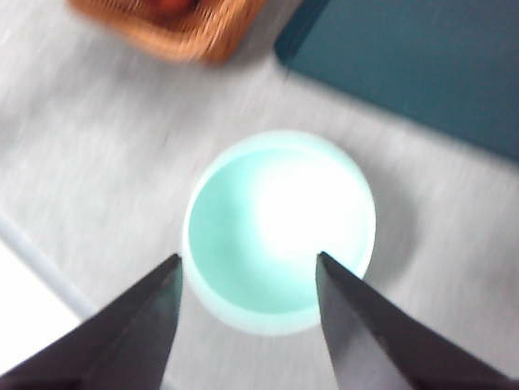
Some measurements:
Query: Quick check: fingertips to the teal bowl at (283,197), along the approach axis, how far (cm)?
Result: about 18.1 cm
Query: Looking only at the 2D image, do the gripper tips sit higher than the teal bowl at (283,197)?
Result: no
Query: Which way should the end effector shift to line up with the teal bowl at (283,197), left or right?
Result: right
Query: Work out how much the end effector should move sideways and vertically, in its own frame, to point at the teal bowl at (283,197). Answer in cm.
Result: 2.7 cm right; 6.4 cm down
